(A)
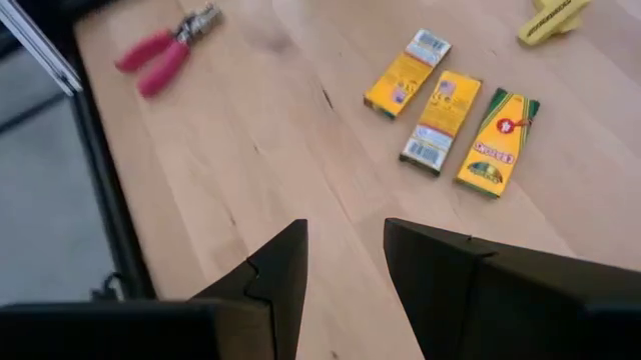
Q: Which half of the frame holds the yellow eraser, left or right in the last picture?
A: right
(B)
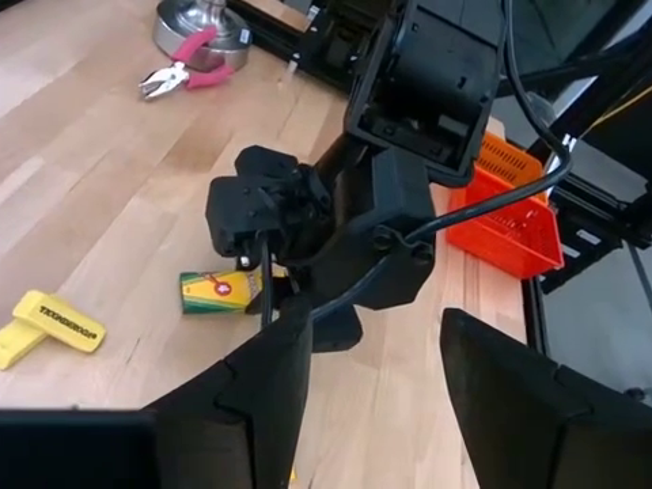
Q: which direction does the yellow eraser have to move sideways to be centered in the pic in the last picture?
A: right
